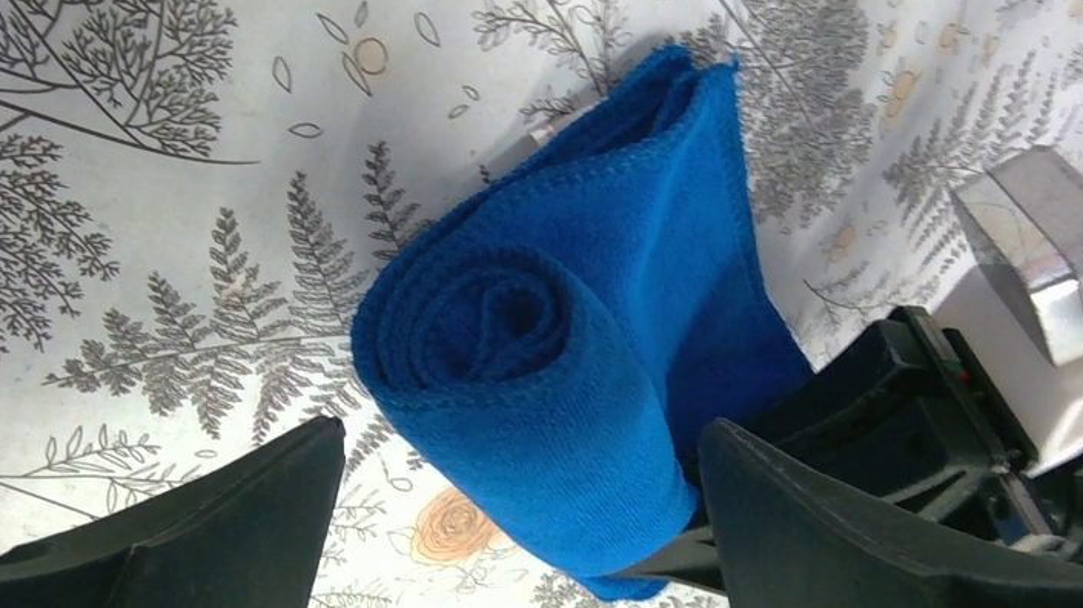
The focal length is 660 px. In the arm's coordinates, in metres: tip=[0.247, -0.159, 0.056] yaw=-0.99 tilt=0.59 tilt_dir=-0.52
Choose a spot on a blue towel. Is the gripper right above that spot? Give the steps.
Blue towel: at (570, 330)
Where the gripper would land: (512, 423)
Error right in the image ~ 0.017 m
Error up in the image ~ 0.017 m
Image right, in the arm's axes = (cos(yaw), sin(yaw)) = (cos(-0.99), sin(-0.99)) = (0.549, -0.836)
Image up, in the arm's axes = (-sin(yaw), cos(yaw)) = (0.836, 0.549)
Move = error right * image right + error up * image up = 0.017 * (0.549, -0.836) + 0.017 * (0.836, 0.549) = (0.024, -0.005) m
Target = tip + move = (0.247, -0.159) + (0.024, -0.005) = (0.271, -0.164) m
Length of the move = sqrt(0.024**2 + (-0.005)**2) = 0.025 m
Lined up (within 0.02 m)? 0.025 >= 0.02, so no
